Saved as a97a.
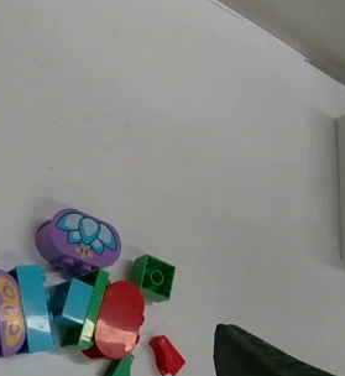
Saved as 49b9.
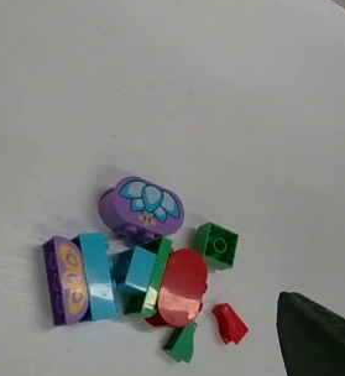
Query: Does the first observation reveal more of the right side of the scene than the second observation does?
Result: yes
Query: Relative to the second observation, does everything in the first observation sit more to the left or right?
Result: left
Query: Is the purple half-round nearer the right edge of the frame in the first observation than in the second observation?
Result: no
